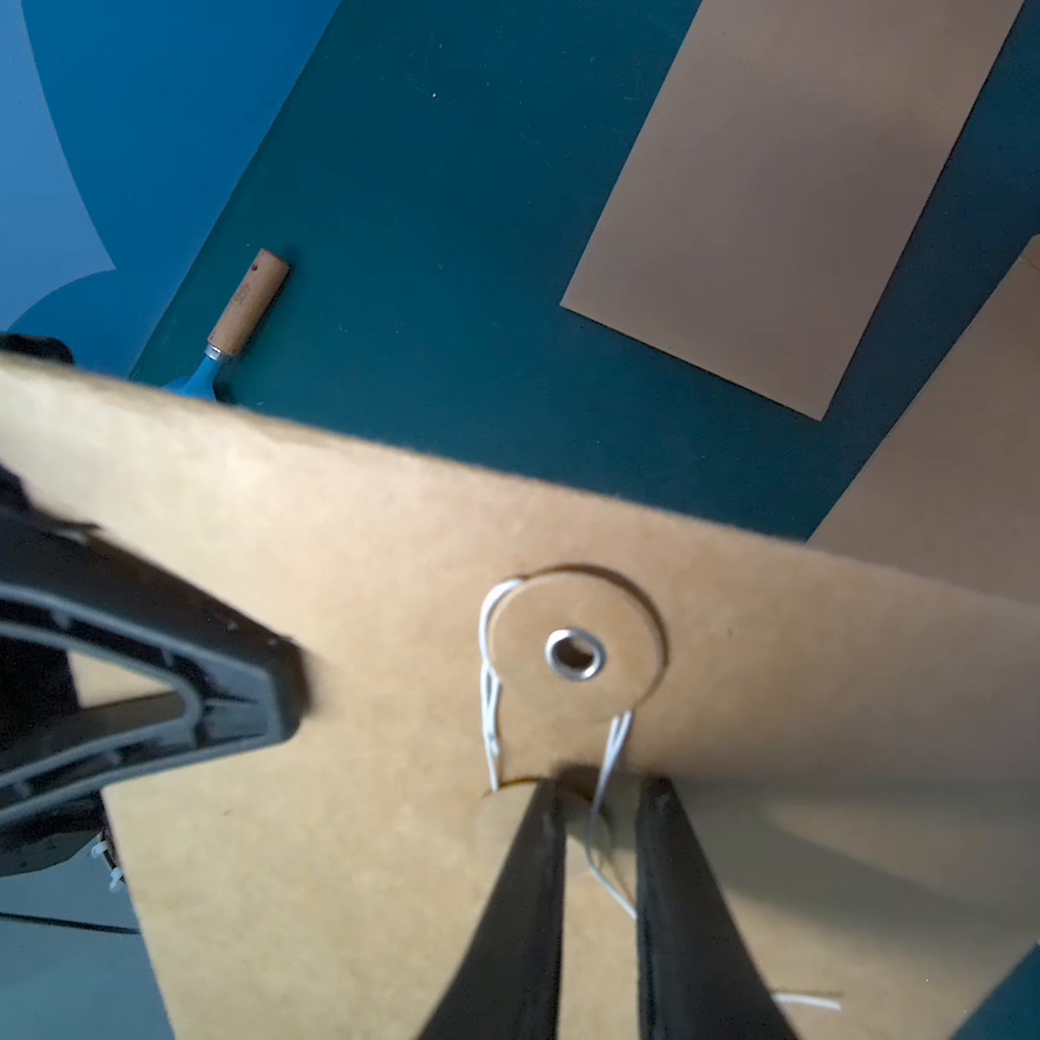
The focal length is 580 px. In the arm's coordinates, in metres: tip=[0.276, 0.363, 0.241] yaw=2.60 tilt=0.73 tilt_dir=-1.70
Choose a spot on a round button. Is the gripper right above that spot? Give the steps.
Round button: at (576, 652)
Going straight down, the gripper lands at: (594, 819)
Gap right in the image ≈ 0.004 m
Gap up in the image ≈ 0.026 m
Image right, in the arm's axes = (cos(yaw), sin(yaw)) = (cos(2.60), sin(2.60)) = (-0.857, 0.516)
Image up, in the arm's axes = (-sin(yaw), cos(yaw)) = (-0.516, -0.857)
Move = gap right × image right + gap up × image up = 0.004 × (-0.857, 0.516) + 0.026 × (-0.516, -0.857) = (-0.017, -0.020) m
Goal = tip + move = (0.276, 0.363) + (-0.017, -0.020) = (0.259, 0.343) m
Distance to move = √((-0.017)² + (-0.020)²) = 0.026 m
Lined up (within 0.02 m)? 0.026 ≥ 0.02, so no
